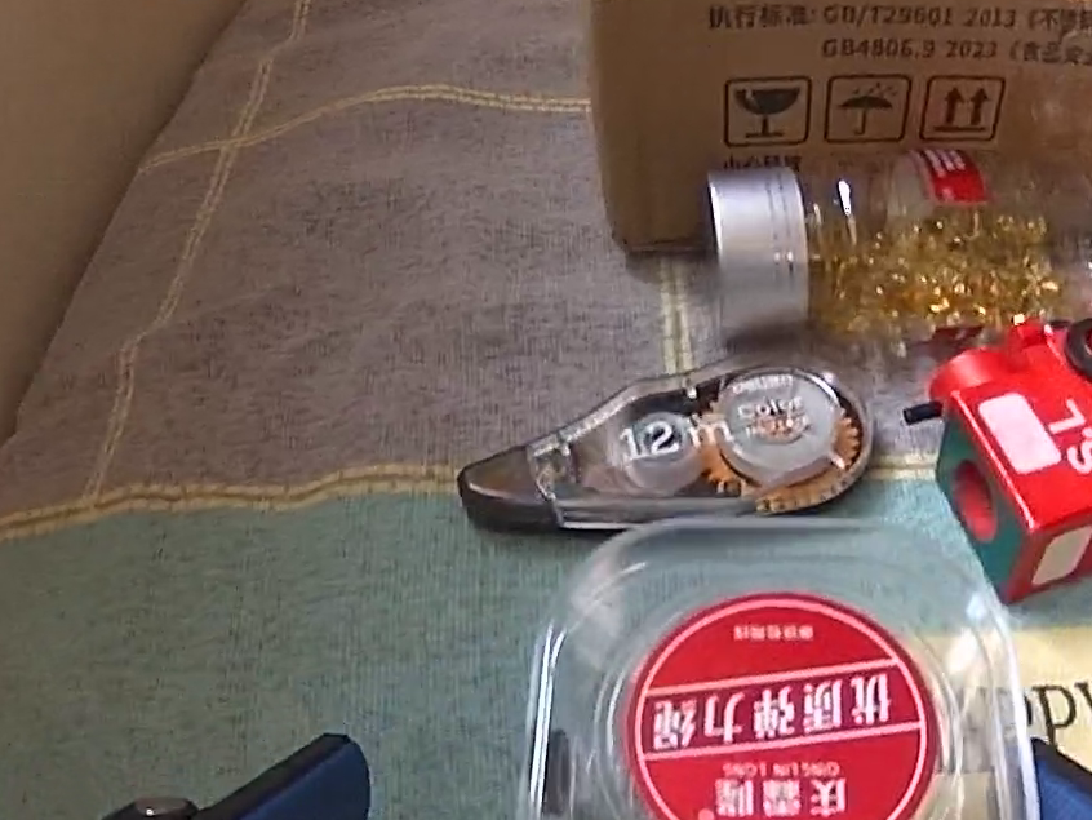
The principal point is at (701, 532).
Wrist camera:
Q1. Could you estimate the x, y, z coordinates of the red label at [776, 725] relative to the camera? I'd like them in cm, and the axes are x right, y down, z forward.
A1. (1.3, 2.9, 13.2)

